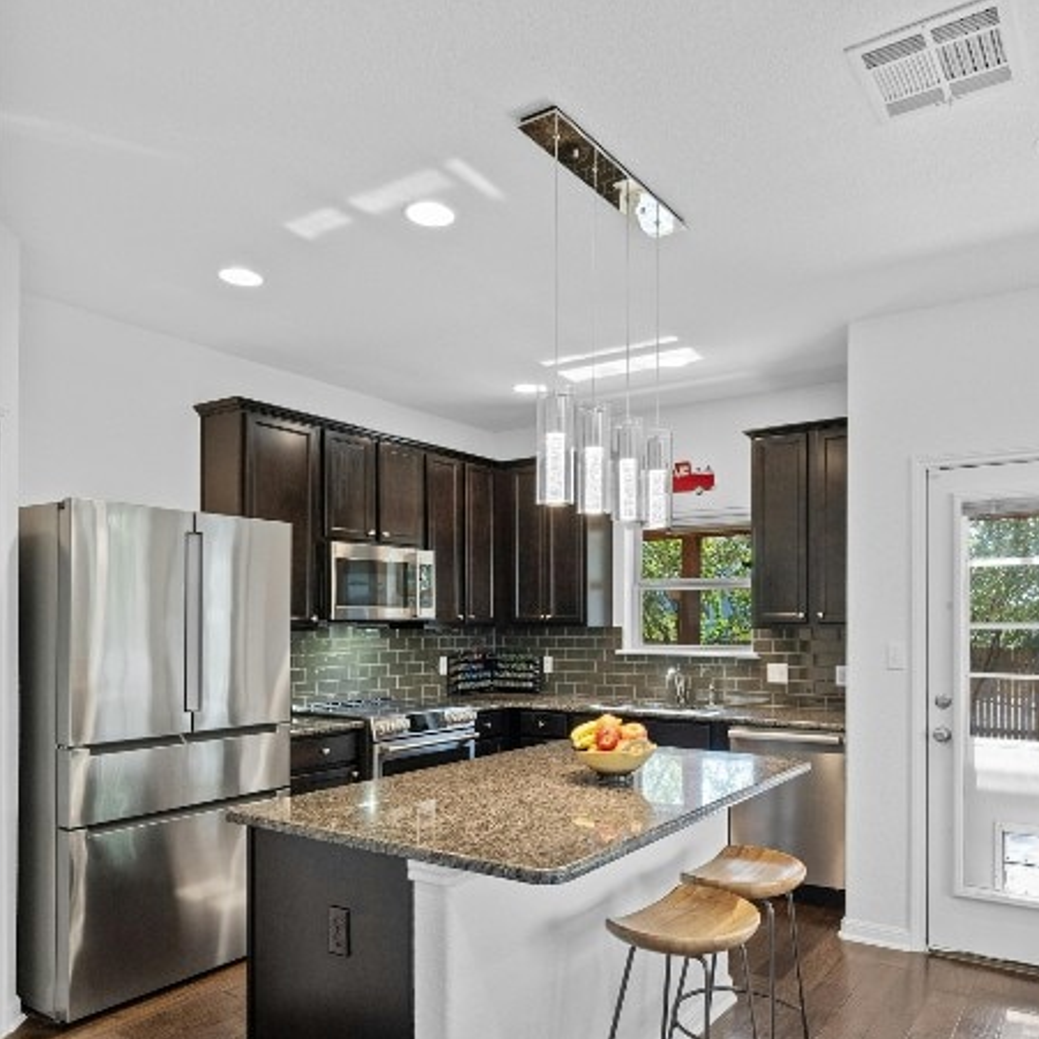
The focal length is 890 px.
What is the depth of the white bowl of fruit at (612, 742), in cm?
288.2
